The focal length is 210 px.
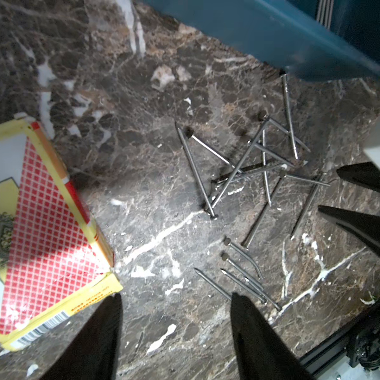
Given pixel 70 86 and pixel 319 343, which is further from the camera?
pixel 319 343

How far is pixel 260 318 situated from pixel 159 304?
11.7 centimetres

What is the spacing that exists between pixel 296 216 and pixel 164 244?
0.149 meters

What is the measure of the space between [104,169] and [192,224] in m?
0.079

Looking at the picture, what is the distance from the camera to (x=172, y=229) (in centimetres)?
16.4

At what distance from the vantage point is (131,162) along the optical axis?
0.138 metres

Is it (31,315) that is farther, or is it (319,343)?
(319,343)

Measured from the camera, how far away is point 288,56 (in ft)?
0.452

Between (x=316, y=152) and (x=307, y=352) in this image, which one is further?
(x=307, y=352)

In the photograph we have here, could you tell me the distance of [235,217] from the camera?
0.633 ft

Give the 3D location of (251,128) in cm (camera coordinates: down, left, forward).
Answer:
(-4.8, -5.0, 17.9)

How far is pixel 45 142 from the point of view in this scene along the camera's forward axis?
0.100 m

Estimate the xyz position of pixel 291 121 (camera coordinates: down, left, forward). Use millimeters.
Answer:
(-57, -88, 192)

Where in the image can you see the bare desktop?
(142, 99)

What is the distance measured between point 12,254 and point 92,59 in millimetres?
106

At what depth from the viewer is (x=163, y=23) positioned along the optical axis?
0.422ft

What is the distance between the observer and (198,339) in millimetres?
205

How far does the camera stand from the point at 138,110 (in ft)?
0.437
